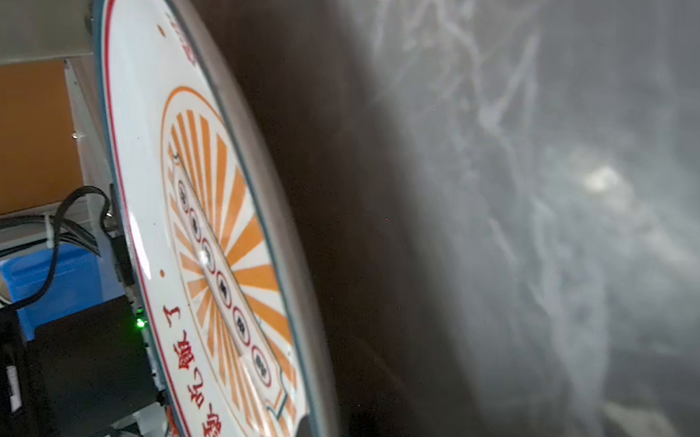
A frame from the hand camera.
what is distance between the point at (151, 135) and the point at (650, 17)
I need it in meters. 0.155 m
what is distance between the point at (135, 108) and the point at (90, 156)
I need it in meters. 0.322 m
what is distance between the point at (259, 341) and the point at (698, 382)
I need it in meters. 0.104 m
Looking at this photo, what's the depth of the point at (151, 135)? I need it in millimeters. 160 mm
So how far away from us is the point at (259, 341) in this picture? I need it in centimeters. 13.0 cm
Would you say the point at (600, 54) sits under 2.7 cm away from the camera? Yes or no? no
